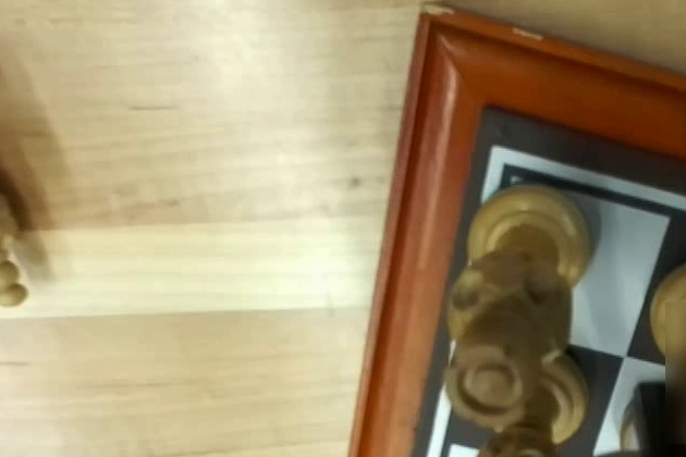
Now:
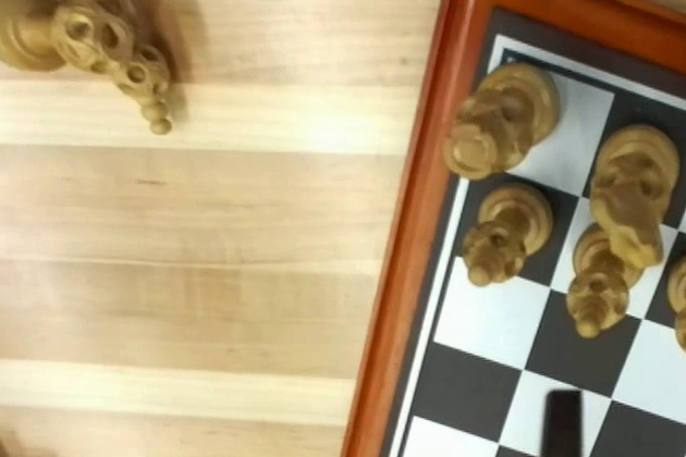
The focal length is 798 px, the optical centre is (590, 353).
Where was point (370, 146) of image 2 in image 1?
[317, 297]
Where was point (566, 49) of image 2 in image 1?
[595, 159]
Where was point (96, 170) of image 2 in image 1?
out of view
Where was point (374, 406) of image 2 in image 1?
out of view
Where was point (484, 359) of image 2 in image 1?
out of view
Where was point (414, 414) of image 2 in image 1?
out of view
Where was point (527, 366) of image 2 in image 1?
out of view
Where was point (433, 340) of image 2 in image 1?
out of view
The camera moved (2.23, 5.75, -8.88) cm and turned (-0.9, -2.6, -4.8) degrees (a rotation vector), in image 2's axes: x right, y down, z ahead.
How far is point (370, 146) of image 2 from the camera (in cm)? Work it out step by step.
In image 1: (317, 297)
Lens distortion: small
Corrected for the turn = (317, 297) rotated by (0.9, 2.6, 4.8) degrees = (363, 264)
Disparity in y = 264 − 146 = 118 px
Pixels from centre = 264 − 353 = -89 px
Depth = (focal length × move down − pixels from centre × move ahead) ÷ disparity = (798 × 5.75 − (-89) × (-8.88)) ÷ 118 = (4588.5 − 790.32) ÷ 118 = 3798.18 ÷ 118 = 32.2 cm
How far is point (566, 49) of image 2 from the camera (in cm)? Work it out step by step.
In image 1: (595, 159)
Lens distortion: small
Corrected for the turn = (595, 159) rotated by (0.9, 2.6, 4.8) degrees = (648, 148)
Disparity in y = 148 − 49 = 99 px
Pixels from centre = 148 − 353 = -205 px
Depth = (focal length × move down − pixels from centre × move ahead) ÷ disparity = (798 × 5.75 − (-205) × (-8.88)) ÷ 99 = (4588.5 − 1820.4) ÷ 99 = 2768.1 ÷ 99 = 28.0 cm
